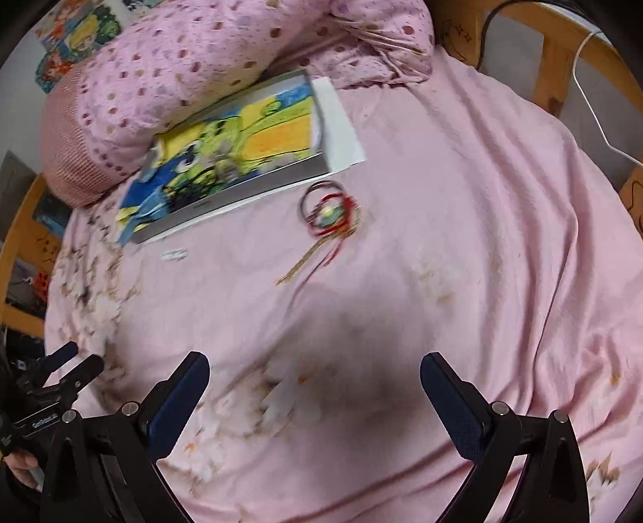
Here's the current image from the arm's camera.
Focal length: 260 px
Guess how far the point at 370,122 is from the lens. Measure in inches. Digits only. 11.7
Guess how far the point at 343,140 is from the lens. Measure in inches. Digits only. 11.7
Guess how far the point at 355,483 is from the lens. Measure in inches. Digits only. 5.6
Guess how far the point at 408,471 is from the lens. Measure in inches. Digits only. 5.3
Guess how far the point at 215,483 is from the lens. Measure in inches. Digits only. 6.4
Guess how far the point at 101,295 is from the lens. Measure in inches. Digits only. 12.6
